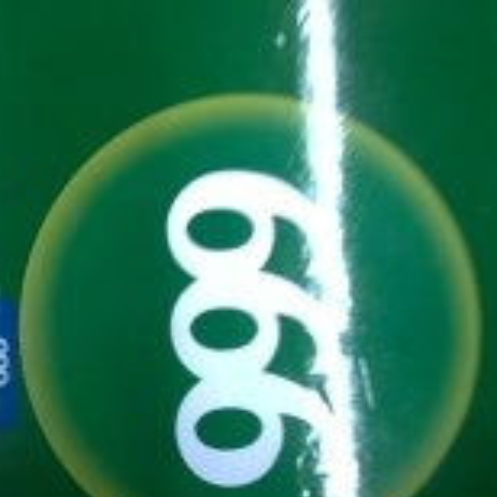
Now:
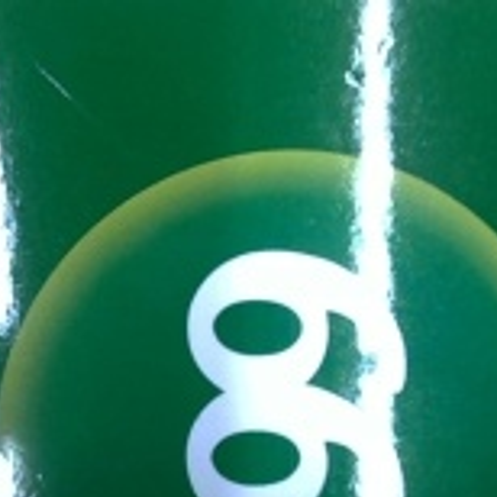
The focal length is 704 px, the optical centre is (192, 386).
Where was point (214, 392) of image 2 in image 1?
moved
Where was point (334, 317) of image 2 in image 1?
moved
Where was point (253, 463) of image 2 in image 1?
moved
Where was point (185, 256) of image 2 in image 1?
moved
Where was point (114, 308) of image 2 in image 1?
moved
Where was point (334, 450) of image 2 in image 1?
moved
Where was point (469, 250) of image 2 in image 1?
moved
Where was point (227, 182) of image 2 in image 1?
moved
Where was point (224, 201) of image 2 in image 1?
moved
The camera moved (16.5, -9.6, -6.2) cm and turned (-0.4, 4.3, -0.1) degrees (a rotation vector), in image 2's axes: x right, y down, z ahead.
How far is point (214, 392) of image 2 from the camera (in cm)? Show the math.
In image 1: it moved, so can't triangulate
Depth by eye ≈ 7.0 cm
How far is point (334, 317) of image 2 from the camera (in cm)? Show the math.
In image 1: it moved, so can't triangulate
Depth by eye ≈ 7.0 cm
